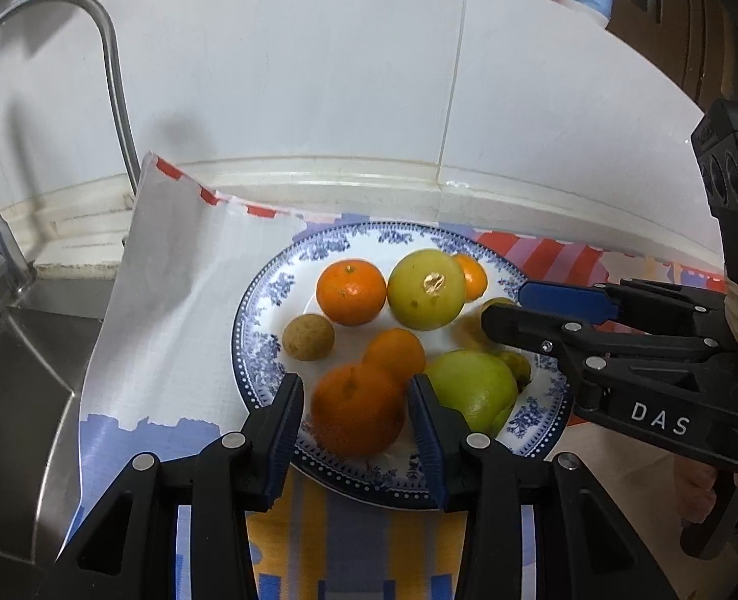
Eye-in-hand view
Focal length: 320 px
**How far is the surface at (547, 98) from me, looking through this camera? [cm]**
19.9 cm or so.

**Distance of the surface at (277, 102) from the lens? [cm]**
20.8 cm from the camera.

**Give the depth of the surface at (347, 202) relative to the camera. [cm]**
Estimated at 26.3 cm.

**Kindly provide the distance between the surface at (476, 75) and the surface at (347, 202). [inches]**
Approximately 6.2 in.

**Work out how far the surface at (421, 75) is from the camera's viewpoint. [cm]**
It's 19.6 cm away.

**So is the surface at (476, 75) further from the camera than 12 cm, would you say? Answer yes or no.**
yes

